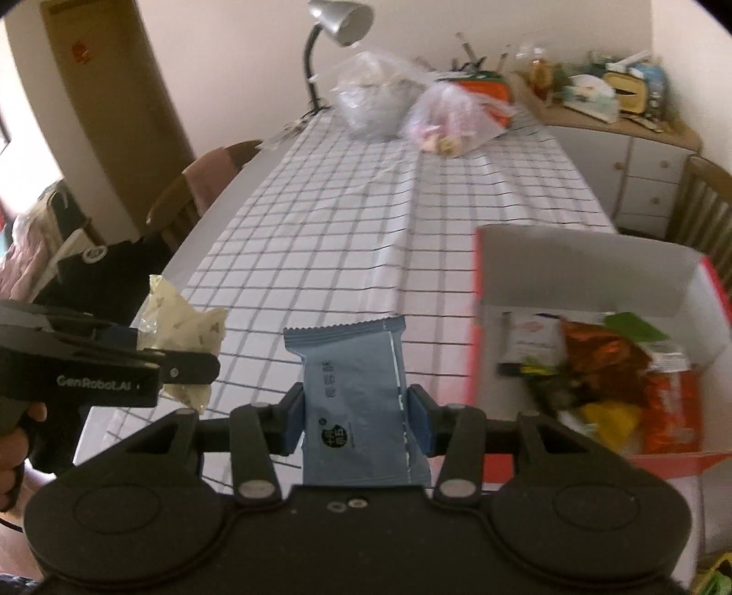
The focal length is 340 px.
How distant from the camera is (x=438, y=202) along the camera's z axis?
0.522 m

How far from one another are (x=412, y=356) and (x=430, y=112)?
517 millimetres

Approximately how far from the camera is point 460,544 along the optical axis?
43 mm

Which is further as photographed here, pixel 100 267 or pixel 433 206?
pixel 100 267

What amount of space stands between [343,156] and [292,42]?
582mm

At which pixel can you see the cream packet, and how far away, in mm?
(182, 330), 197 mm

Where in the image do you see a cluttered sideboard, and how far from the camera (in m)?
[608,119], 0.634 m

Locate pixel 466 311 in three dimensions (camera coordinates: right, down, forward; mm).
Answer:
(118, 0, 369)

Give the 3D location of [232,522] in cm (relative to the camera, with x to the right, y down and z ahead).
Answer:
(-2.2, 3.5, 4.6)

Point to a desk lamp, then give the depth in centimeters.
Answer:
(338, 27), 59.3 centimeters

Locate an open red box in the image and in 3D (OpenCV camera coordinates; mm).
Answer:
[590,274], at (236, -39, 292)

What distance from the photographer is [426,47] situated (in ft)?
2.693

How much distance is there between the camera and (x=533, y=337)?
30.7cm

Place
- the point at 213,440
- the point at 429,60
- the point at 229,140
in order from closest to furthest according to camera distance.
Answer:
the point at 213,440
the point at 429,60
the point at 229,140

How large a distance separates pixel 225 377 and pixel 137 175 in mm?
2330

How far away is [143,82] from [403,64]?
2.451 m

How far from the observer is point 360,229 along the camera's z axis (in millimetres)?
504

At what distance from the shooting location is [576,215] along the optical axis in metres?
0.442

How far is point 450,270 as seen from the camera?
1.362 feet

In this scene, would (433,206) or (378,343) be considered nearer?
(378,343)

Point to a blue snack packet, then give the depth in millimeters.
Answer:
(357, 398), 131 millimeters

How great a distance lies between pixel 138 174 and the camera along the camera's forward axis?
1.902 metres
